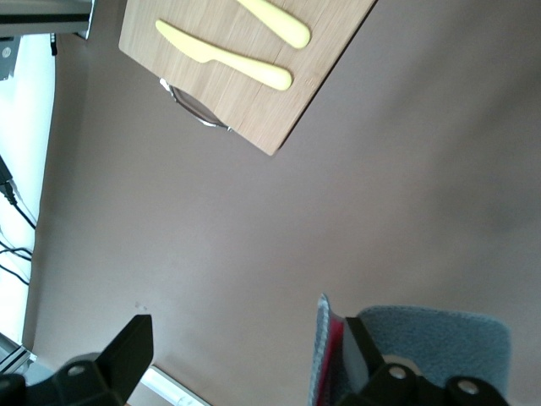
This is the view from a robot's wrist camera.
Prompt: What's the camera depth reading for the surface at (184, 244)? (Unit: cm)
Response: about 56.0cm

Prompt: Could you tell me how far apart the surface at (184, 244) and the surface at (478, 224) really are? (Unit: cm)
Response: about 43.3cm

Prompt: What's the distance to the surface at (416, 51) from the camera position? (Unit: cm)
Response: about 31.7cm

